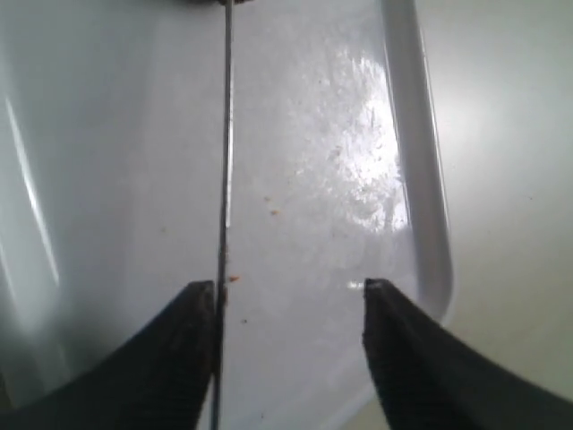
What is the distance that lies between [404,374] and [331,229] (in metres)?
0.10

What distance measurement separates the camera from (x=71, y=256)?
0.12 m

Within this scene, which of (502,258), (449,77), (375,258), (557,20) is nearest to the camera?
(375,258)

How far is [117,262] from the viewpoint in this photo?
124 mm

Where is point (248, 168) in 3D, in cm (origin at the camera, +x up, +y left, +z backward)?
(0.9, 1.3, -15.4)

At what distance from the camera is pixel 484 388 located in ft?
0.23

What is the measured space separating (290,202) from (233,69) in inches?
2.06

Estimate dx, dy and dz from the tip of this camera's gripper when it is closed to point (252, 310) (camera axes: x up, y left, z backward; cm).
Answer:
(-0.9, 1.3, -3.5)

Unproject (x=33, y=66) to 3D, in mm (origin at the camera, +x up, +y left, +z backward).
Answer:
(32, 62, -111)

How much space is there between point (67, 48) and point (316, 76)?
9.3 cm

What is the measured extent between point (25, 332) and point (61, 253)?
0.02m

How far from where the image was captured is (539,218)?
33.3cm

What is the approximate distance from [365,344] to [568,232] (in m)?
0.34

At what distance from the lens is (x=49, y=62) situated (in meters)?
0.11

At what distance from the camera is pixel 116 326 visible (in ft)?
0.41

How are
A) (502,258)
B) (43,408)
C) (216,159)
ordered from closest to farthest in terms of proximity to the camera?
(43,408), (216,159), (502,258)

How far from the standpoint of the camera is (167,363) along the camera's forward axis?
7.9 cm

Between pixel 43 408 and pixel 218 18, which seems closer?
pixel 43 408

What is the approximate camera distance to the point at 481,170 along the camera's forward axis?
0.891 ft

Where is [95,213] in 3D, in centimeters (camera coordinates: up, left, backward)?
(-0.5, 5.1, -12.0)

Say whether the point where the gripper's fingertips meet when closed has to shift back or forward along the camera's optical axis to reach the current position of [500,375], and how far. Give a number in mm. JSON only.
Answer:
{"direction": "back", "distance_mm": 47}

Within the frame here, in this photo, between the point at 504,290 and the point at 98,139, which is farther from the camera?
the point at 504,290

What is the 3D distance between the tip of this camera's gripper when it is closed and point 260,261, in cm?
4.0

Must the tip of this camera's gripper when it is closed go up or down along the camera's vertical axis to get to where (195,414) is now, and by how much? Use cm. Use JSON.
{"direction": "down", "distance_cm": 1.8}

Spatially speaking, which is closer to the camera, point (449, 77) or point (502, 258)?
point (449, 77)

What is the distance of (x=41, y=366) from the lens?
109 mm

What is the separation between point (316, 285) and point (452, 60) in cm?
15.8
